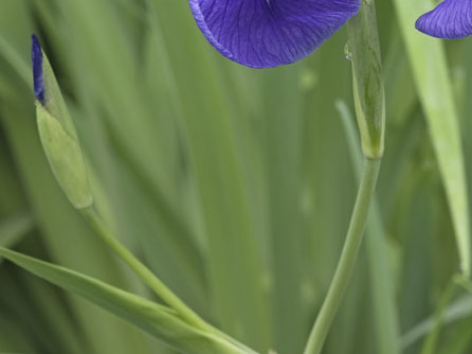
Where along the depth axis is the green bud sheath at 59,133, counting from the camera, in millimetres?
About 318mm.
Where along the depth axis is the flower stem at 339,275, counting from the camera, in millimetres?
About 317mm.
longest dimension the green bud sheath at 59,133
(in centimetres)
About 4cm.
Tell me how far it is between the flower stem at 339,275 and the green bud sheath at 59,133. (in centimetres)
About 8cm.
